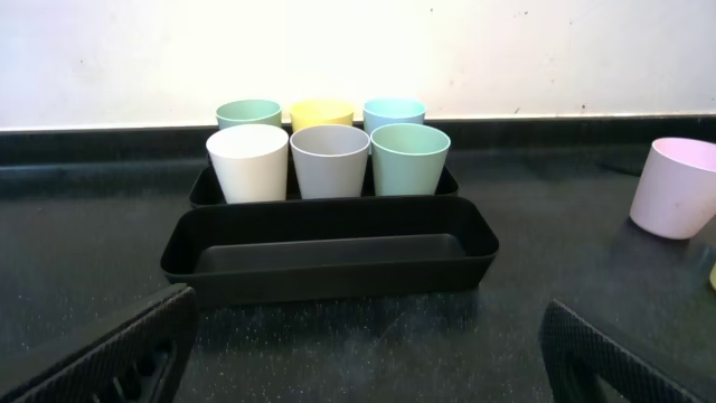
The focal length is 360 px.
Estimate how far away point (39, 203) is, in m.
0.40
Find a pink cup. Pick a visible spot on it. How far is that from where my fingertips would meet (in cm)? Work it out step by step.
Where the fingertips would meet: pixel (351, 336), depth ≈ 9.6 cm
Pink cup: pixel (676, 186), depth ≈ 33.2 cm
Ahead = object depth - fingertip depth = 33.2 - 9.6 = 23.6 cm
Right of the fingertips ≈ 30.2 cm
Down from the fingertips ≈ -5.1 cm
Straight-line distance = √(ahead² + right² + down²) = √(23.6² + 30.2² + (-5.1)²) = 38.7 cm
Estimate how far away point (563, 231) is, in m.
0.38
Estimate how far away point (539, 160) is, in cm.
51.1
